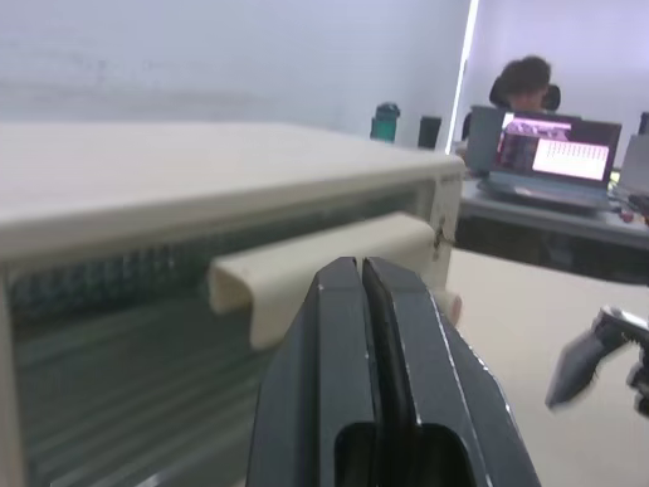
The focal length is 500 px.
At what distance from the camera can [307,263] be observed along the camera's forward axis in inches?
7.81

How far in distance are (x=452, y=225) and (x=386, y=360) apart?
0.945ft

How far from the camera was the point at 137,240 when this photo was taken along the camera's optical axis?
16.2 cm

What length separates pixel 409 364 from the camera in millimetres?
65

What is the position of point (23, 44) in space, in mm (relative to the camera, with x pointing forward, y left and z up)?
(558, 343, 227)

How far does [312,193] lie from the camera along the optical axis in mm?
215

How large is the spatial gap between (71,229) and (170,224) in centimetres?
3.5

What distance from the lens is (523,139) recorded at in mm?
1348

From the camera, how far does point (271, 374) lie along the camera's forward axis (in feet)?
0.216

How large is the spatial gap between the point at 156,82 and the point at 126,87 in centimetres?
5.4

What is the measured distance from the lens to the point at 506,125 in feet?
4.450

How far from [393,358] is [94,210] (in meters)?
0.109

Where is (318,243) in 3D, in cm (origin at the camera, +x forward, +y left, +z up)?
(22.0, 0.3, 0.0)

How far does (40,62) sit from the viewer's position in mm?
580

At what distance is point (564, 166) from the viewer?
52.30 inches

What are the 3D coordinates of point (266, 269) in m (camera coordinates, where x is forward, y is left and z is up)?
(0.186, 0.022, -0.010)
